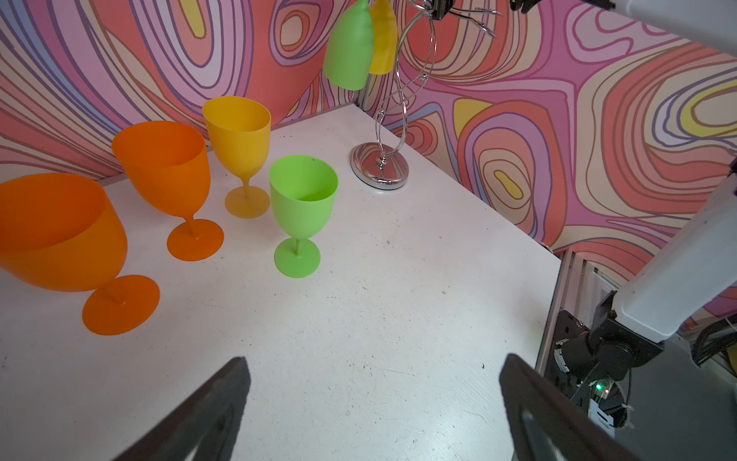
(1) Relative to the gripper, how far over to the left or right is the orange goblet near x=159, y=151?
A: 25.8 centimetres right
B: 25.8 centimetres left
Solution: B: 25.8 centimetres left
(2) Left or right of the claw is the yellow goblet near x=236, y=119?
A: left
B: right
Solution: A: left
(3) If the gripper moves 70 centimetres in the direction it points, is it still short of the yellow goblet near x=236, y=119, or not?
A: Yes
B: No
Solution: B: No
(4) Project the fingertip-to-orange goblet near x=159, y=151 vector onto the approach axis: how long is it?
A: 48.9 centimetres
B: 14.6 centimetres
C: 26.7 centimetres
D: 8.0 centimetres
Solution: C: 26.7 centimetres
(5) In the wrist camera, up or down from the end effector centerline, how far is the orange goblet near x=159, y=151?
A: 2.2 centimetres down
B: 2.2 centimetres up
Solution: B: 2.2 centimetres up
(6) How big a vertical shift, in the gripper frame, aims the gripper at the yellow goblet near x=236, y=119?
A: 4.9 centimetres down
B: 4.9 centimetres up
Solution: B: 4.9 centimetres up
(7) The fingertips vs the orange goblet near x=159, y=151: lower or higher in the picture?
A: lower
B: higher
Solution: A: lower
